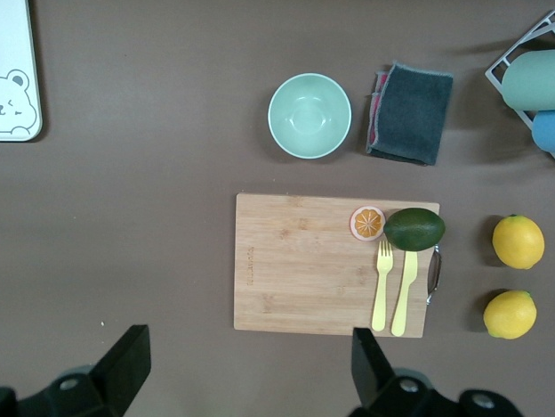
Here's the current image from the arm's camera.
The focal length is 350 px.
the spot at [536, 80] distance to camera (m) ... 0.452
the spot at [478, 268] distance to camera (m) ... 0.584
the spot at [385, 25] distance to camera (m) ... 0.526
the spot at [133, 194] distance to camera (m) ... 0.578
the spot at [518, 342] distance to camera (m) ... 0.604
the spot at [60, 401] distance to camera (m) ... 0.097
